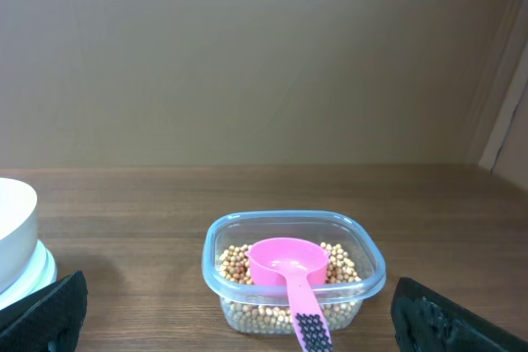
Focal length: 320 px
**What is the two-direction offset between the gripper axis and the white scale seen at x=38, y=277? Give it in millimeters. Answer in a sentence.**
In the gripper frame, pointing the fingers straight at the white scale seen at x=38, y=277 calls for a shift of 198 mm left and 147 mm down.

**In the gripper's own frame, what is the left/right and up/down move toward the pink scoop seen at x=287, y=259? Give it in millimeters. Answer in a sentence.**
To center the pink scoop seen at x=287, y=259 on the tool axis, the gripper moves 47 mm right and 139 mm down.

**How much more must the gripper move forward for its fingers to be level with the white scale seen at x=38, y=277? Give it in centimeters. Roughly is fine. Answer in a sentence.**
Measured along the approach axis, the fingertips are short of the white scale seen at x=38, y=277 by 16 cm.

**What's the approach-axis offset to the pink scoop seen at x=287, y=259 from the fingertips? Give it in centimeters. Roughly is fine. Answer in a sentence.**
In the pointing direction, the distance still to close between the jaws and the pink scoop seen at x=287, y=259 is 18 cm.

